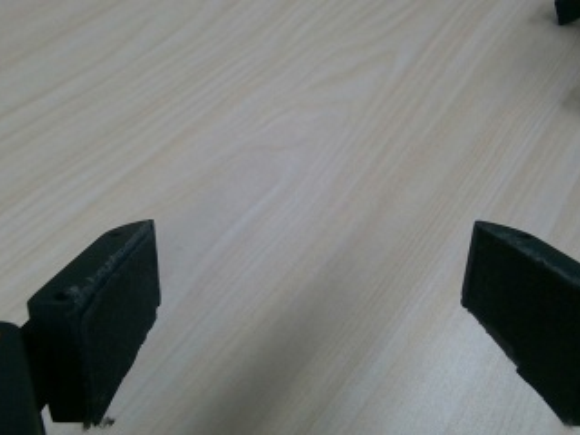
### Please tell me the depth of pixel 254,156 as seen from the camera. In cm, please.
21.1

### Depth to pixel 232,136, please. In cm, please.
21.6

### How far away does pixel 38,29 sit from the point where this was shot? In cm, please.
24.6

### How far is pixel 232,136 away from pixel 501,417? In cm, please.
18.1

